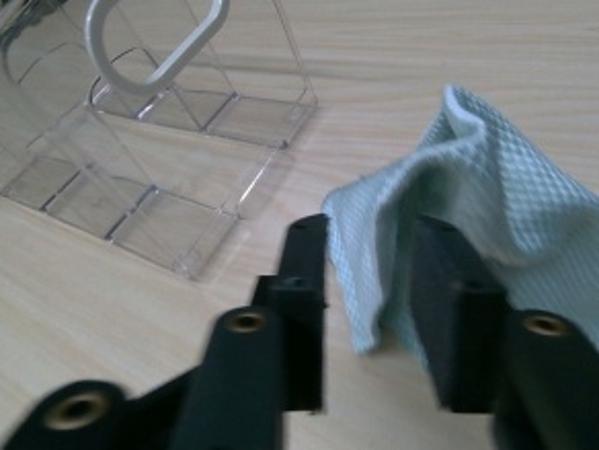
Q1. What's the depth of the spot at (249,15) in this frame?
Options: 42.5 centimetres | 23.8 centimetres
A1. 42.5 centimetres

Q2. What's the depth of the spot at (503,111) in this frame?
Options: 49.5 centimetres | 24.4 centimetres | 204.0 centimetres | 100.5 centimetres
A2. 24.4 centimetres

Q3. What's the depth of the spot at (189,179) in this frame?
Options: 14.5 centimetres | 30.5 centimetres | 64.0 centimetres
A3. 30.5 centimetres

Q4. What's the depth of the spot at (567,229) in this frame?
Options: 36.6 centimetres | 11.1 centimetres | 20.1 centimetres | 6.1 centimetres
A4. 11.1 centimetres

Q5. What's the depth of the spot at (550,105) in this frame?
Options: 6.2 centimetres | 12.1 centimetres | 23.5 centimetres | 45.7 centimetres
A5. 23.5 centimetres

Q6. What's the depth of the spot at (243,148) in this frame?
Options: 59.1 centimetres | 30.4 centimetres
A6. 30.4 centimetres

